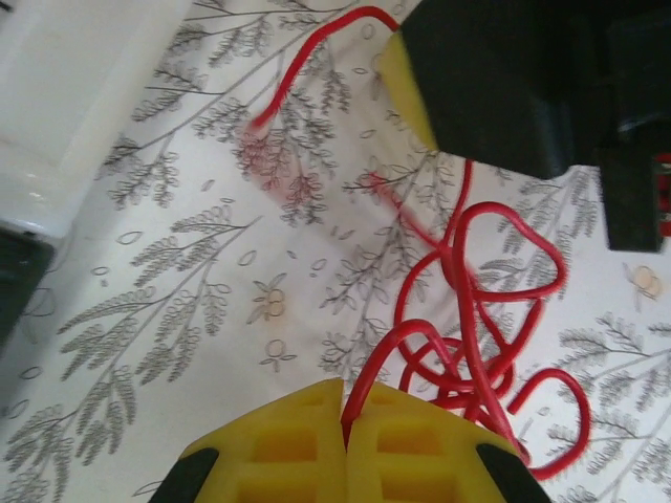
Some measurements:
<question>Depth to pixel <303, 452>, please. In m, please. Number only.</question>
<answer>0.073</answer>
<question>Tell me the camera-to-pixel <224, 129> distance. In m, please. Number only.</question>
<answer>0.137</answer>
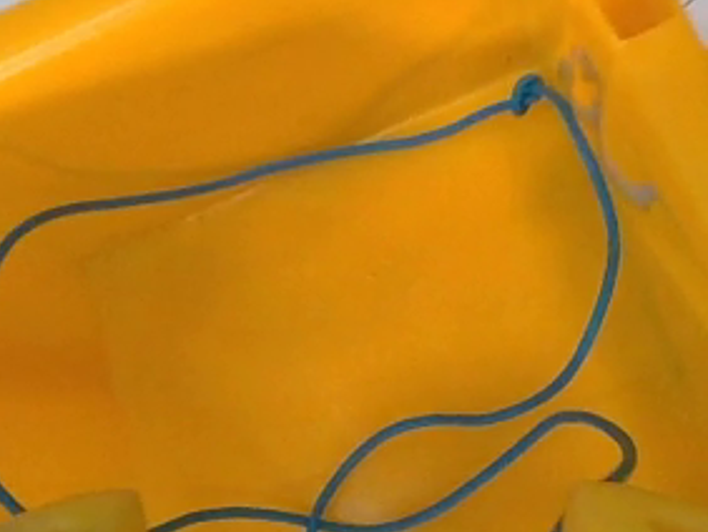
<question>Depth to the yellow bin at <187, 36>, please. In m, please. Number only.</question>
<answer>0.130</answer>
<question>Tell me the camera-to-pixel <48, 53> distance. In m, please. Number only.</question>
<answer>0.124</answer>
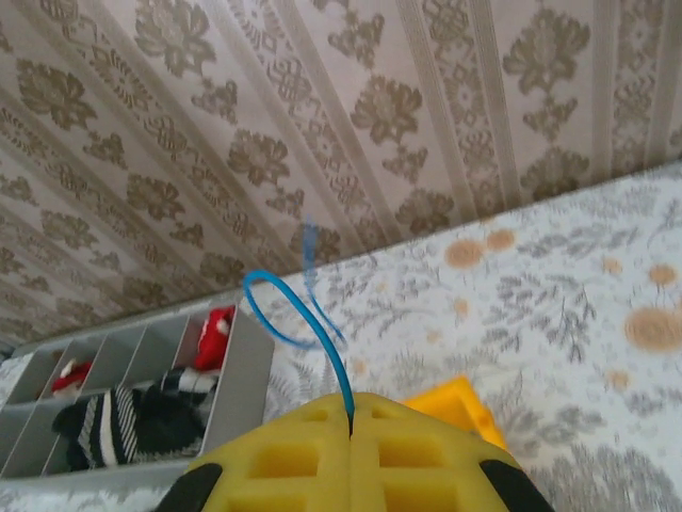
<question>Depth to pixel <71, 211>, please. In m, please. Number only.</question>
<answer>0.497</answer>
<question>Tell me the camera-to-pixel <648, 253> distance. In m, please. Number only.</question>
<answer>0.368</answer>
